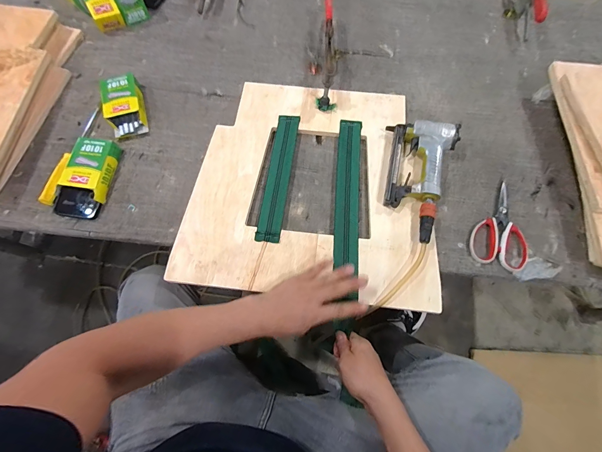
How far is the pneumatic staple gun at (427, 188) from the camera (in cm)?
58.6
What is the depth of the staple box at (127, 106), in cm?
67.1
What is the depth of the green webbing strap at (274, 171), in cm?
61.4
